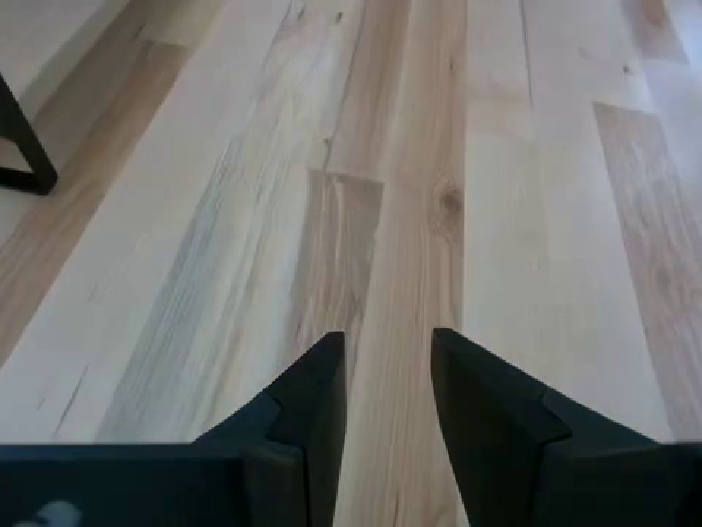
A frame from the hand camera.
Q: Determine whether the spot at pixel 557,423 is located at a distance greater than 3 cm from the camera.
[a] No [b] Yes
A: [b] Yes
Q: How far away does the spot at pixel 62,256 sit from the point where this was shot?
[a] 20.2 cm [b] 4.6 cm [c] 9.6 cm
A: [a] 20.2 cm
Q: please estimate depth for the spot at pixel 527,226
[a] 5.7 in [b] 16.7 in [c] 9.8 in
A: [c] 9.8 in
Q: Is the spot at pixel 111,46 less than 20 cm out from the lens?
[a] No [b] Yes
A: [a] No
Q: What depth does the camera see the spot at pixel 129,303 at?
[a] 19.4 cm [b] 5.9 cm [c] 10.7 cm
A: [a] 19.4 cm
